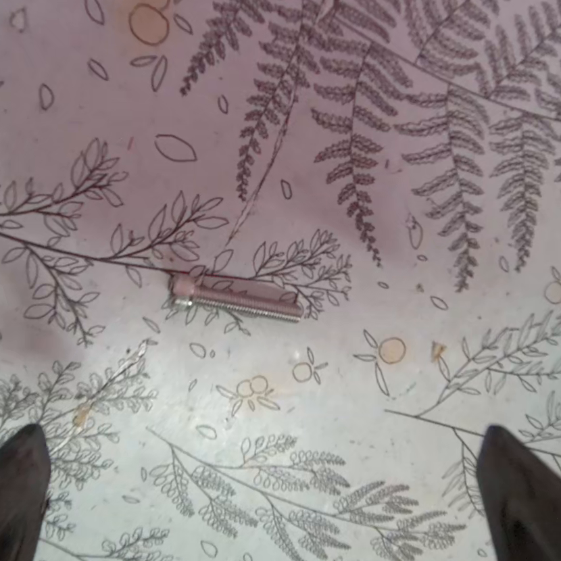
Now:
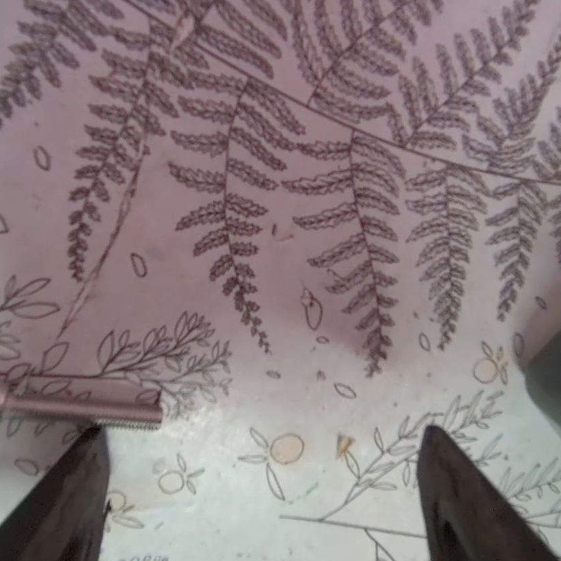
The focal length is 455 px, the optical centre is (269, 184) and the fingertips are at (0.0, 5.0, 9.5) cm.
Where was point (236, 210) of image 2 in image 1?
[359, 147]
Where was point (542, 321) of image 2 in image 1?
out of view
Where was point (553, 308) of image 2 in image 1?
out of view
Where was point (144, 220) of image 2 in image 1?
[291, 154]
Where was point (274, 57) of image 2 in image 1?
[391, 26]
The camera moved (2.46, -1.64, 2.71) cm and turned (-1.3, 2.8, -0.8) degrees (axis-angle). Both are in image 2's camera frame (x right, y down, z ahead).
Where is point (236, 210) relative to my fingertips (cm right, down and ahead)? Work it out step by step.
Same point in image 1: (359, 147)
Lens distortion: small
With the camera's turn undone = (359, 147) rotated by (1.3, -2.8, 0.8) degrees = (337, 138)
Parallax in x = 337 - 236 = 101 px
Pixels from centre = 337 - 269 = 68 px
Depth = (focal length * move right - pixels from centre * move ahead) / parallax = (455 * 2.46 - 68 * 2.71) / 101 = (1119.3 - 184.28) / 101 = 935.02 / 101 = 9.3 cm
Right of the camera = (x - centre x) * depth / focal length = (236 - 269) * 9.3 / 455 = -0.7 cm
Down from the camera = (y - centre y) * depth / focal length = (210 - 184) * 9.3 / 455 = 0.5 cm
From the fingertips = (right, down, depth) - fingertips = (-0.7, 0.5, 9.3) - (0.0, 5.0, 9.5) = (-0.7, -4.5, -0.2) cm
Would the fingertips close on that exact spot? no
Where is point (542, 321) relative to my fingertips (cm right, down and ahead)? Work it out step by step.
Same point in image 1: out of view, so can't triangulate
Depth: about 12.1 cm
Right of the camera: about 7.3 cm
Down from the camera: about 3.4 cm
From the fingertips = (right, down, depth) - fingertips = (7.3, 3.4, 12.1) - (0.0, 5.0, 9.5) = (7.3, -1.6, 2.6) cm
Would the fingertips close on that exact spot? no
